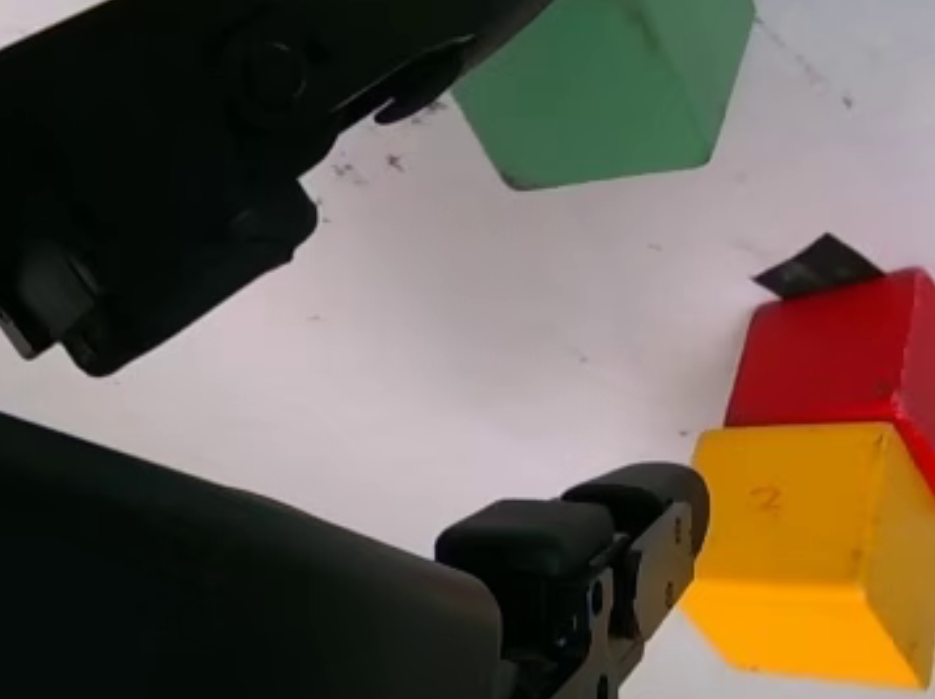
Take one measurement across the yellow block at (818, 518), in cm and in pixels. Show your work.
Actual span: about 6.1 cm
Endpoints: (805, 672), (827, 425)
Span in pixels = sqrt((827 - 805)^2 + (672 - 425)^2) = 248 px
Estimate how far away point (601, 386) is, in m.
0.37
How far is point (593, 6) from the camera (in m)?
0.18
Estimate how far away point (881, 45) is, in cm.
22.4
